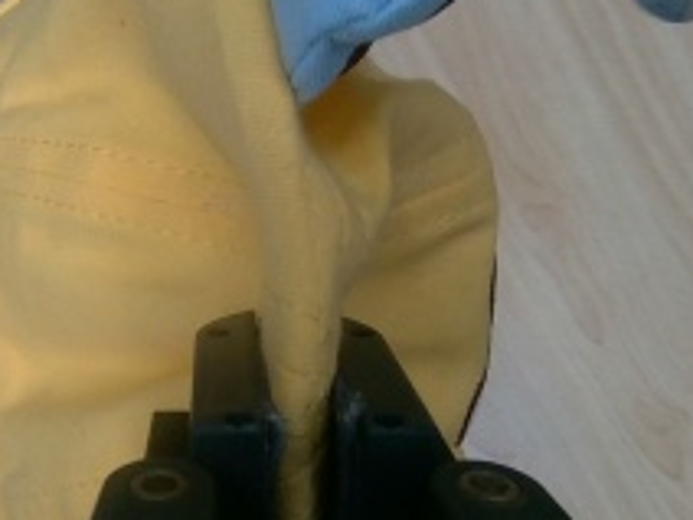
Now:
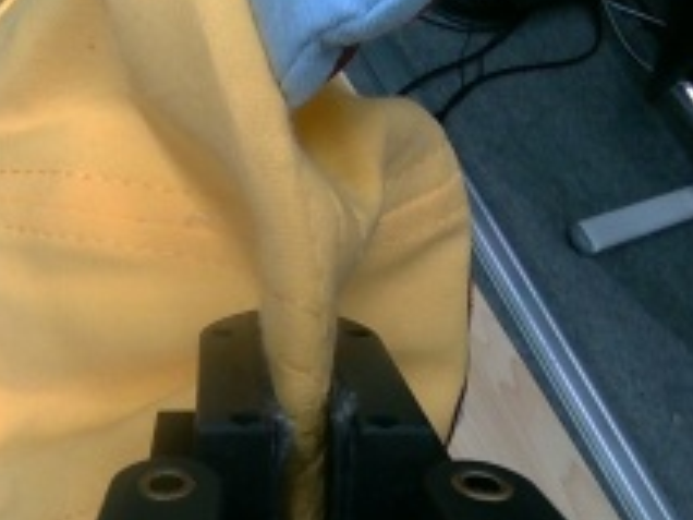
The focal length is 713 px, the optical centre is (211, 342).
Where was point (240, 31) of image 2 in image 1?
moved
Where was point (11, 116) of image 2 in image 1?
moved
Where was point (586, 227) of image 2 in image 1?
out of view
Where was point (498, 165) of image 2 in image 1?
out of view
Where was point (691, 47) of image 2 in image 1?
out of view
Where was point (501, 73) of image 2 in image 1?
out of view
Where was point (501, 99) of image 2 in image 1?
out of view
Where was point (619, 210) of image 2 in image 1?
out of view
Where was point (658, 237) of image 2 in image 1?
out of view
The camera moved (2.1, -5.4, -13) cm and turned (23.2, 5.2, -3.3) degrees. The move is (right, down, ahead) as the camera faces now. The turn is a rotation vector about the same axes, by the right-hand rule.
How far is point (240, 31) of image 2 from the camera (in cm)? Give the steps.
Match in image 1: it moved, so can't triangulate
Estimated depth ≈ 8.8 cm
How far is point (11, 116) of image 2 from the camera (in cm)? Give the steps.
Match in image 1: it moved, so can't triangulate
Estimated depth ≈ 15.1 cm
